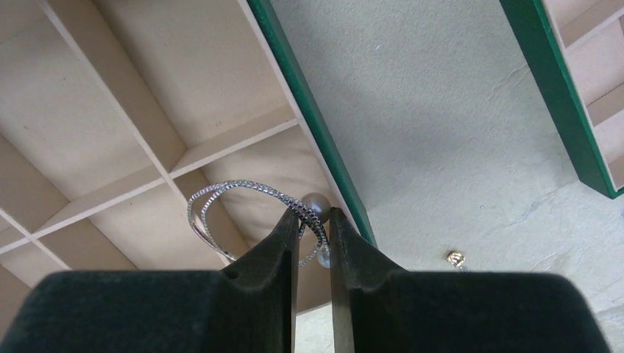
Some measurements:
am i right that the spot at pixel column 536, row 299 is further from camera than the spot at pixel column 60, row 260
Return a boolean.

false

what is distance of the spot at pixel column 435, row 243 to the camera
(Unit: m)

about 0.22 m

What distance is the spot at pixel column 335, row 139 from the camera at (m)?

about 0.18 m

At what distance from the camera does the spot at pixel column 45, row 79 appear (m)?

about 0.15 m

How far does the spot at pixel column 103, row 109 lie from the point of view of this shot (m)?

about 0.16 m

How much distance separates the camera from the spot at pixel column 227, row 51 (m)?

about 0.15 m

